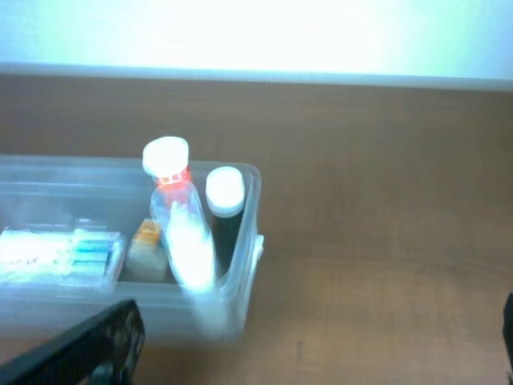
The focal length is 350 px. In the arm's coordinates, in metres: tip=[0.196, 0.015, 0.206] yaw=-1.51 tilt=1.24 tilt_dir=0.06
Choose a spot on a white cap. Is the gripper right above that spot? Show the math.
White cap: at (224, 188)
Where the gripper would land: below the image
Offset right in the image ≈ -0.069 m
Offset up in the image ≈ 0.157 m
Image right, in the arm's axes = (cos(yaw), sin(yaw)) = (cos(-1.51), sin(-1.51)) = (0.061, -0.998)
Image up, in the arm's axes = (-sin(yaw), cos(yaw)) = (0.998, 0.061)
Move = offset right * image right + offset up * image up = -0.069 * (0.061, -0.998) + 0.157 * (0.998, 0.061) = (0.152, 0.078) m
Target = tip + move = (0.196, 0.015) + (0.152, 0.078) = (0.348, 0.093) m
Distance to move = sqrt(0.152^2 + 0.078^2) = 0.171 m
Lined up (within 0.02 m)? 0.171 >= 0.02, so no
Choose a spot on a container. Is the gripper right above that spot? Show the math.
Container: at (30, 190)
Where the gripper would land: below the image
Offset right in the image ≈ -0.307 m
Offset up in the image ≈ 0.226 m
Image right, in the arm's axes = (cos(yaw), sin(yaw)) = (cos(-1.51), sin(-1.51)) = (0.061, -0.998)
Image up, in the arm's axes = (-sin(yaw), cos(yaw)) = (0.998, 0.061)
Move = offset right * image right + offset up * image up = -0.307 * (0.061, -0.998) + 0.226 * (0.998, 0.061) = (0.207, 0.320) m
Target = tip + move = (0.196, 0.015) + (0.207, 0.320) = (0.403, 0.335) m
Distance to move = sqrt(0.207^2 + 0.320^2) = 0.381 m
Lined up (within 0.02 m)? 0.381 >= 0.02, so no
